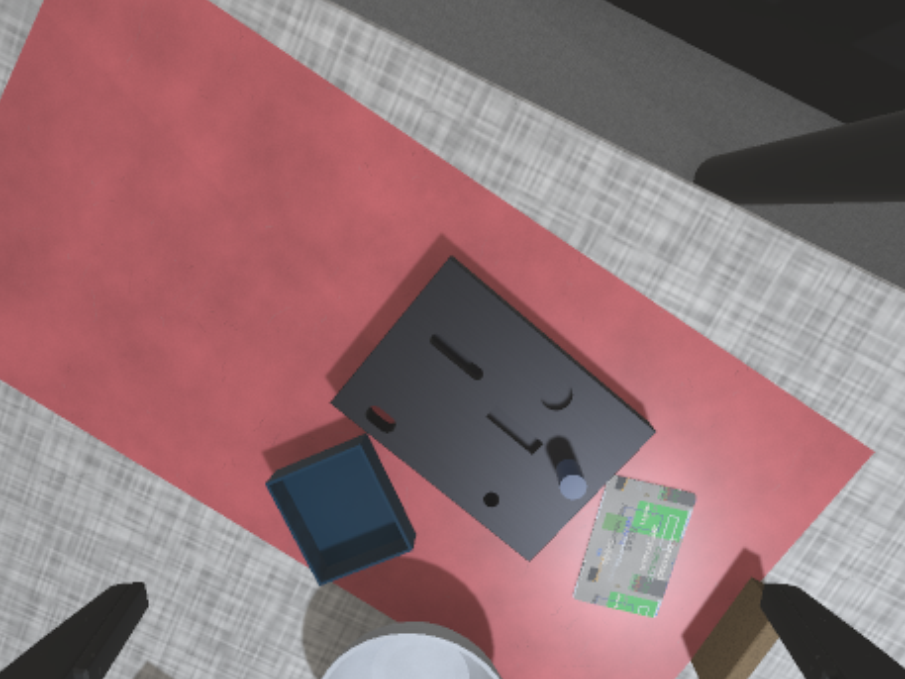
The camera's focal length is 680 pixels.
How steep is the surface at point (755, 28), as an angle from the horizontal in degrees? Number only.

90

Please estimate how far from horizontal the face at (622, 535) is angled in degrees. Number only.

0

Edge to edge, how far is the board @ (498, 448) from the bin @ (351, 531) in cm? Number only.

0.7

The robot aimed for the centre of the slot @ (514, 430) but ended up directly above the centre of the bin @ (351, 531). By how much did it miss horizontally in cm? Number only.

11.6

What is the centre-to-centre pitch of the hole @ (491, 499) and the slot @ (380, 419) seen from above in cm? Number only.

7.9

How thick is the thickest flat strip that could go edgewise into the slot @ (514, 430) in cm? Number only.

0.9

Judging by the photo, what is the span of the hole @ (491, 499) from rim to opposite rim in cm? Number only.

0.9

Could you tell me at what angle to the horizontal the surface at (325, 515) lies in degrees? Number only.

0

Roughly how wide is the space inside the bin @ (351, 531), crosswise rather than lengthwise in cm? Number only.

5.9

